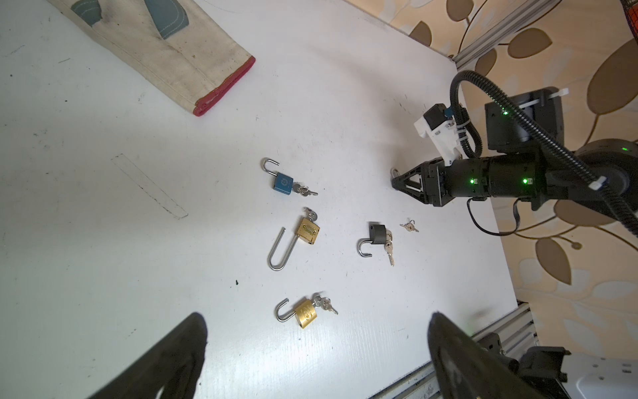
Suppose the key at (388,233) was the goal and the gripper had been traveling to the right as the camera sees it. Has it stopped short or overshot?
stopped short
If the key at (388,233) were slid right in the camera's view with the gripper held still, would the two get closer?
no
